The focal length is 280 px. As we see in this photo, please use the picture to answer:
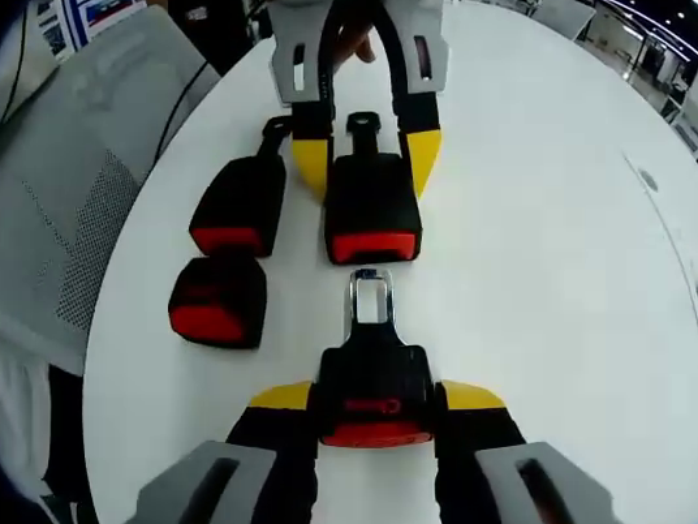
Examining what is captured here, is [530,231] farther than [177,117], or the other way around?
[177,117]

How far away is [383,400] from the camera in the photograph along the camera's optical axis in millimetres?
101

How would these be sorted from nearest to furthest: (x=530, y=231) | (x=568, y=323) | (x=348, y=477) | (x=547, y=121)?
(x=348, y=477)
(x=568, y=323)
(x=530, y=231)
(x=547, y=121)

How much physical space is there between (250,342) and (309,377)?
0.113 ft

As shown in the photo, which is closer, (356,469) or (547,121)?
(356,469)

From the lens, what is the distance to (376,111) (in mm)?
244

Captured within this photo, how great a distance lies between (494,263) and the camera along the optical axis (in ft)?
0.518

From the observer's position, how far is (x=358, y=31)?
13.6cm

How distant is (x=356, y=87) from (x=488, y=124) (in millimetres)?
154

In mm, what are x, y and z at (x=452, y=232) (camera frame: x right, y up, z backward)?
(67, 19, -171)

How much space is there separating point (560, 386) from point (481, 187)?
0.154m

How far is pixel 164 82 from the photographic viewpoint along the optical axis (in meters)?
0.256

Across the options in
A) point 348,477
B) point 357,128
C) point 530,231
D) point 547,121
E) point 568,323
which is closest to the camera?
point 348,477

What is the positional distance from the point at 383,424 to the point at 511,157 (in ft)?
0.784

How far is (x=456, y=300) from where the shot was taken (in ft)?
0.484

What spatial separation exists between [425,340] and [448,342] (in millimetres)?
13

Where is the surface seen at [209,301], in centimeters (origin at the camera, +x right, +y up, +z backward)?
(-6.7, -1.9, -11.9)

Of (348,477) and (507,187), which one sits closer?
(348,477)

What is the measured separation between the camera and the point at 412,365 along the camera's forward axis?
0.372 feet

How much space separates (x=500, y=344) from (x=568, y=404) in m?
0.063

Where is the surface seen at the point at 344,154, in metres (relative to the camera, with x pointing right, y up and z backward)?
(-0.004, 0.086, -0.209)

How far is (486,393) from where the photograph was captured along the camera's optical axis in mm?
87

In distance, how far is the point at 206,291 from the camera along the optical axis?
0.122m
